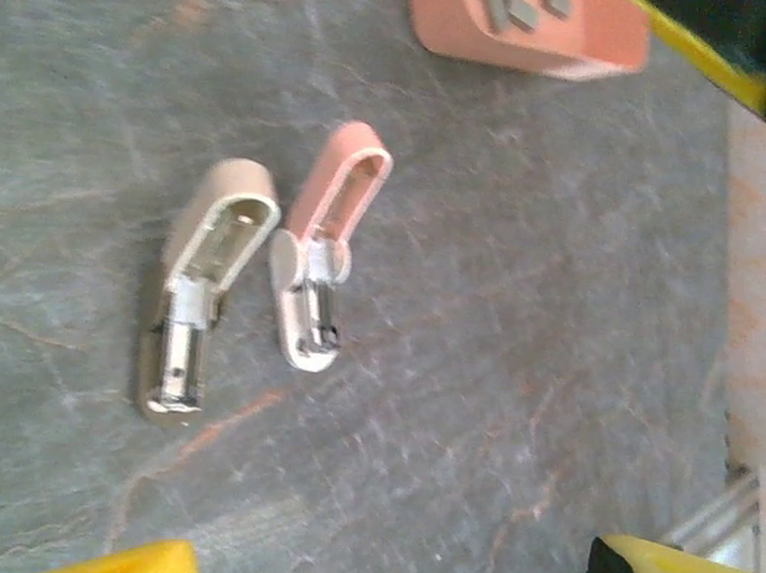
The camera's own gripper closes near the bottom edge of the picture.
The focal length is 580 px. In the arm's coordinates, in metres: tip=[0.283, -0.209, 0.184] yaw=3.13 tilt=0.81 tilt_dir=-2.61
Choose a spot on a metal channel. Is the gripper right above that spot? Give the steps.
Metal channel: pixel (207, 280)
Spot straight below the gripper: (97, 425)
Error right in the image ≈ 0.038 m
Error up in the image ≈ 0.055 m
Image right, in the arm's axes = (cos(yaw), sin(yaw)) = (cos(3.13), sin(3.13)) = (-1.000, 0.012)
Image up, in the arm's axes = (-sin(yaw), cos(yaw)) = (-0.012, -1.000)
Move = error right * image right + error up * image up = 0.038 * (-1.000, 0.012) + 0.055 * (-0.012, -1.000) = (-0.039, -0.055) m
Goal = tip + move = (0.283, -0.209) + (-0.039, -0.055) = (0.244, -0.264) m
Length of the move = sqrt((-0.039)^2 + (-0.055)^2) = 0.067 m
Lined up (within 0.02 m)? 0.067 >= 0.02, so no
